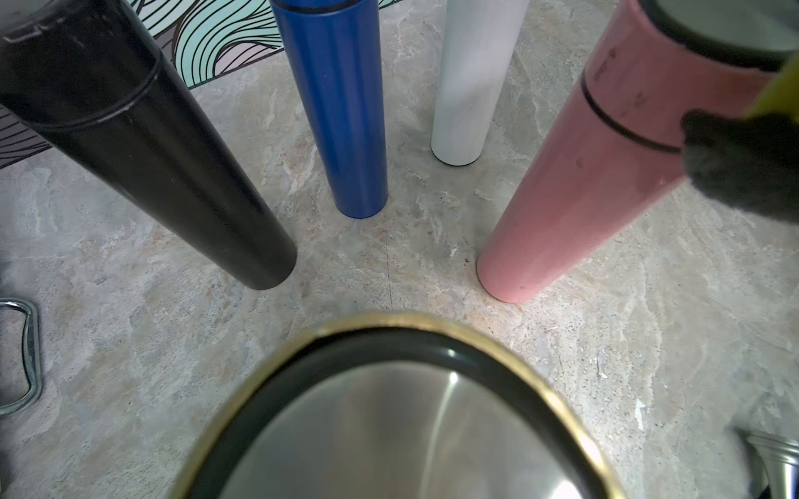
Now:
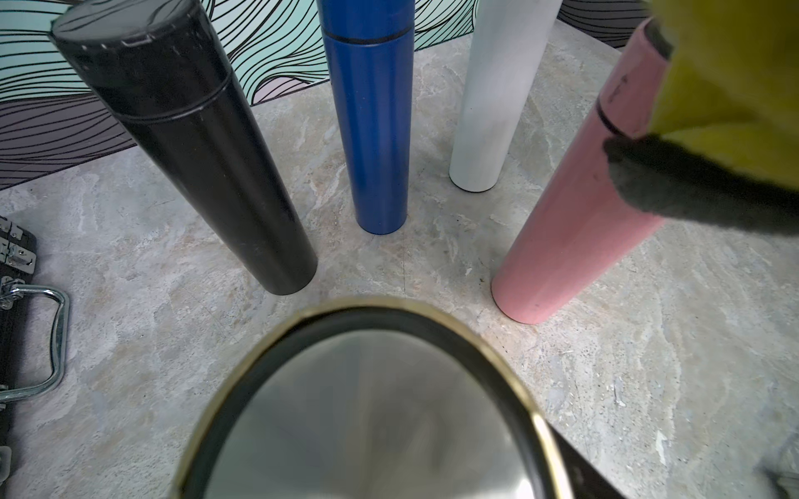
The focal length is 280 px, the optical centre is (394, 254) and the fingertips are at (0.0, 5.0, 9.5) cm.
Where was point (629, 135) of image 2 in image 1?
[616, 120]
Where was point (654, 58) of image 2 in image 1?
[646, 28]
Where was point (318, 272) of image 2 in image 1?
[298, 263]
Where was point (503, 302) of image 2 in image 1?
[488, 282]
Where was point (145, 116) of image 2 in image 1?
[63, 123]
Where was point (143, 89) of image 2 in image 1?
[51, 92]
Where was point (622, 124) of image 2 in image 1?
[608, 106]
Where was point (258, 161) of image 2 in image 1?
[213, 157]
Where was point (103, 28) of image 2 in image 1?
out of view
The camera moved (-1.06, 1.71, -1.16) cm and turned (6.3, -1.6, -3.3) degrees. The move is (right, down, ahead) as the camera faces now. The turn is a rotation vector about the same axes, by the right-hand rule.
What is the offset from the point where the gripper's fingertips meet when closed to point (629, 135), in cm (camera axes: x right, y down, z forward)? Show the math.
Match in image 1: (616, 120)
Lens distortion: small
With the camera's turn undone = (616, 120) rotated by (-6.3, 1.6, 3.3) degrees = (625, 166)
Shift in y = 166 − 135 = 31 px
Pixels from centre = 166 − 254 = -88 px
Depth = (focal length × move down − pixels from centre × move ahead) ÷ shift = (280 × 1.71 − (-88) × (-1.16)) ÷ 31 = (478.8 − 102.08) ÷ 31 = 376.72 ÷ 31 = 12.2 cm
Right of the camera ≈ 10.3 cm
Down from the camera ≈ -4.9 cm
Offset = (right, down, depth) − fingertips = (10.3, -4.9, 12.2) − (0.0, 5.0, 9.5) = (10.3, -9.9, 2.7) cm
Would closing now pinch that exact spot? no
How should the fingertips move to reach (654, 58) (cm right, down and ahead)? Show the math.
Match in image 1: (646, 28)
Lens distortion: small
With the camera's turn undone = (646, 28) rotated by (-6.3, 1.6, 3.3) degrees = (652, 84)
Shift in y = 84 − 58 = 26 px
Pixels from centre = 84 − 254 = -170 px
Depth = (focal length × move down − pixels from centre × move ahead) ÷ shift = (280 × 1.71 − (-170) × (-1.16)) ÷ 26 = (478.8 − 197.2) ÷ 26 = 281.6 ÷ 26 = 10.8 cm
Right of the camera ≈ 10.1 cm
Down from the camera ≈ -7.1 cm
Offset = (right, down, depth) − fingertips = (10.1, -7.1, 10.8) − (0.0, 5.0, 9.5) = (10.1, -12.1, 1.3) cm
Would closing now pinch that exact spot? no
